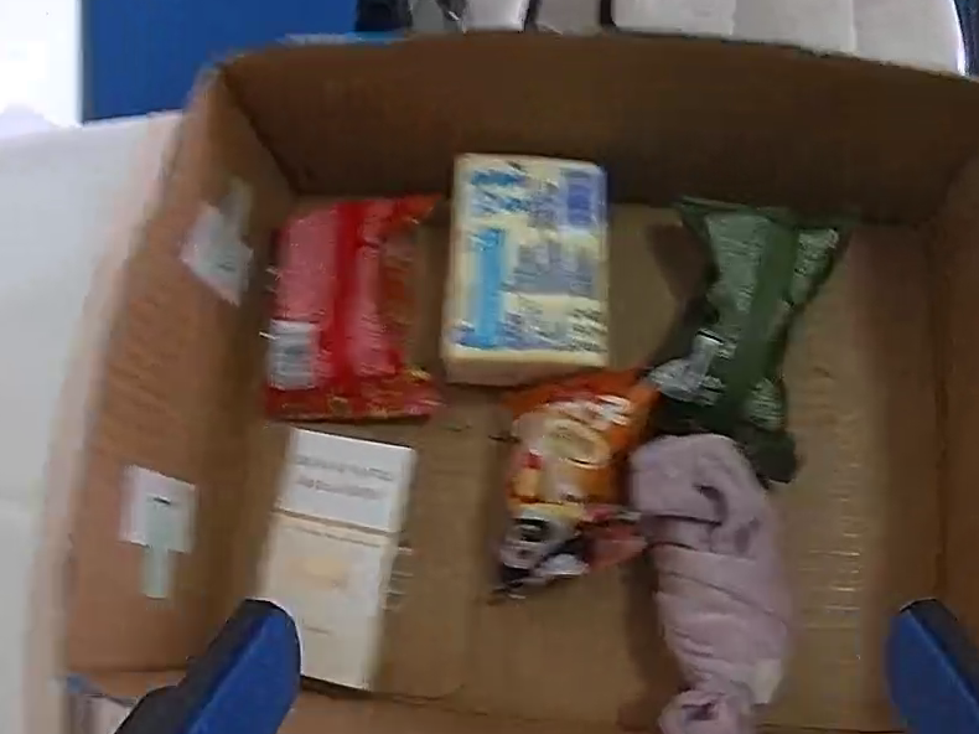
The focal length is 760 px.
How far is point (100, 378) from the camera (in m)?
0.229
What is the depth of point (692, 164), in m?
0.324
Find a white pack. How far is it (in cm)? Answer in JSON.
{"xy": [342, 551], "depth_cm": 29.4}
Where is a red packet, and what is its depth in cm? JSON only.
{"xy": [342, 315], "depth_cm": 30.8}
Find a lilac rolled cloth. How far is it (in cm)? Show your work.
Location: (726, 600)
Opposite edges: (653, 599), (785, 582)
Apparent span = √((785 − 653)² + (599 − 582)²) = 133 px
Real span ≈ 4.9 cm
Depth = focal length × real span / apparent span = 760 × 4.9 / 133 = 28.0 cm
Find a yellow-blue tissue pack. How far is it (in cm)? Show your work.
Location: (528, 272)
Opposite edges: (449, 267), (609, 274)
Apparent span = √((609 − 449)² + (274 − 267)²) = 160 px
Real span ≈ 6.4 cm
Depth = focal length × real span / apparent span = 760 × 6.4 / 160 = 30.4 cm
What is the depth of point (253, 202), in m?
0.320
